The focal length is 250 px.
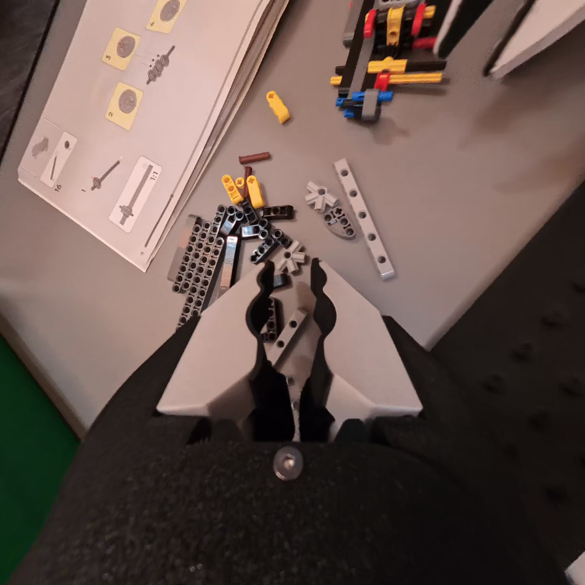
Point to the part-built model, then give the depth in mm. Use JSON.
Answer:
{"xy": [380, 63], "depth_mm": 162}

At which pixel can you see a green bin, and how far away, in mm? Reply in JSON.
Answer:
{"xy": [28, 395], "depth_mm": 206}

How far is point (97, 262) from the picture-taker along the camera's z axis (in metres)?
0.218

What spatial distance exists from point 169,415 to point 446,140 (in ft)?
0.680

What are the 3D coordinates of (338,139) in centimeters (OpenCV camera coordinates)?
(3.3, -11.0, 17.6)

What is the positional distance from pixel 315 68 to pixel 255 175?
9.1 cm

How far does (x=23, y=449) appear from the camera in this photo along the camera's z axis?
17.2 cm

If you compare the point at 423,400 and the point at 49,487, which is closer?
the point at 423,400

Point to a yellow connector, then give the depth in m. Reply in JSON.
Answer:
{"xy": [278, 106], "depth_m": 0.180}

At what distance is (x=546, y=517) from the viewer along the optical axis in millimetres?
114

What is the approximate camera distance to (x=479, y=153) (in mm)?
153

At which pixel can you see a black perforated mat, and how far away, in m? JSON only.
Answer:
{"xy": [522, 332], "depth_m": 0.124}

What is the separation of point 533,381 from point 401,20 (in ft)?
0.711

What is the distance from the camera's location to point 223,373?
73 mm

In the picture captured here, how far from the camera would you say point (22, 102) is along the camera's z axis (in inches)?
10.14

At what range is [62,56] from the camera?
0.819ft

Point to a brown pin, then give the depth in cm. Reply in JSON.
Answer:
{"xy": [254, 157], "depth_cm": 18.5}

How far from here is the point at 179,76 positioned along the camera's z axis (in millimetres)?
199

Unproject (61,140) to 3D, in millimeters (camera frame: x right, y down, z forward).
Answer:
(-224, -147, 237)

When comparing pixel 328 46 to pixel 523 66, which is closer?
pixel 523 66

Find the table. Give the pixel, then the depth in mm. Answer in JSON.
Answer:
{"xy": [443, 189], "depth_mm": 156}

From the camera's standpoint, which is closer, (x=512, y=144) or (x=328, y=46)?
(x=512, y=144)

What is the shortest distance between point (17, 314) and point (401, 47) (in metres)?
0.390
